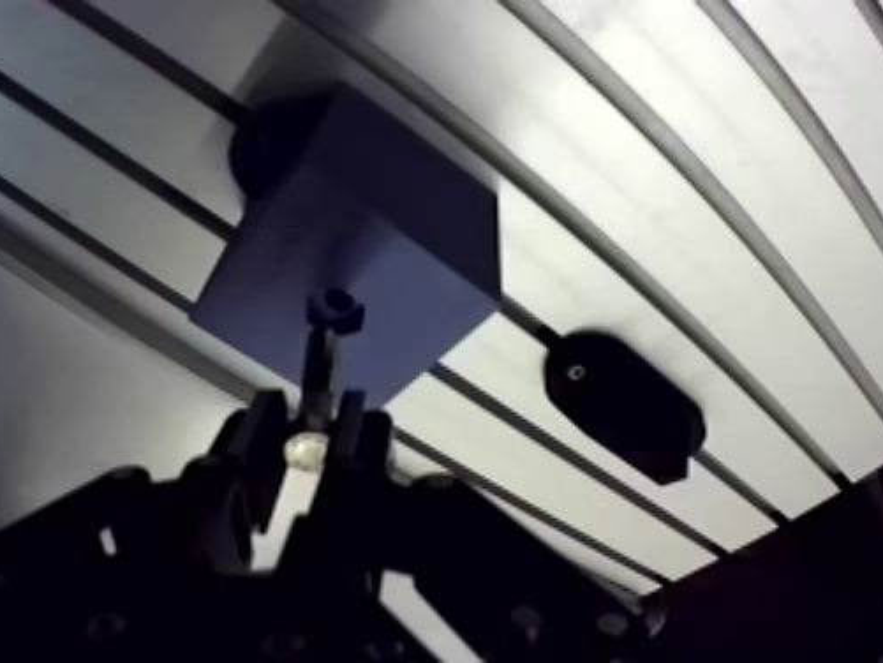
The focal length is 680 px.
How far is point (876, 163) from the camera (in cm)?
22.9
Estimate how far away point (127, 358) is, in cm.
31.4
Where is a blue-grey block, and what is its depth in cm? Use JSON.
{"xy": [372, 217], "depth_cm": 18.8}
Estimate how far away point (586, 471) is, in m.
0.369
